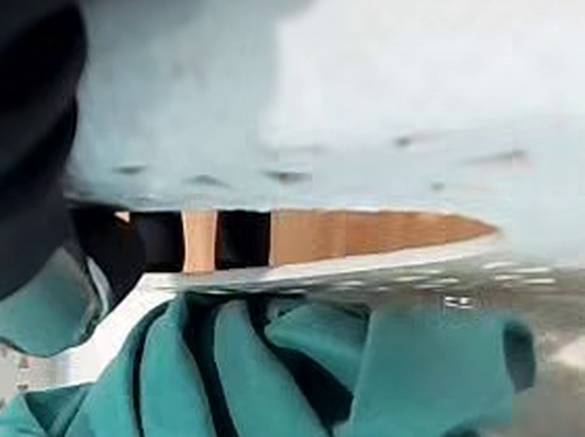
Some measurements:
Which is the closer of the two, the point at column 242, row 5 or the point at column 484, row 408?
the point at column 242, row 5

Which is the closer of the two, the point at column 492, row 188 or the point at column 242, row 398?
the point at column 492, row 188

Which is the closer of the two, the point at column 113, row 148 or the point at column 275, row 346?
the point at column 113, row 148

I need to know: is the point at column 57, row 425 over 90 millimetres from the camera? True or false?
true

Q: distance between the point at column 57, row 425 and the point at column 113, row 148?
~111 millimetres

How far is the point at column 492, row 188 to the point at column 484, row 408?
~78 millimetres

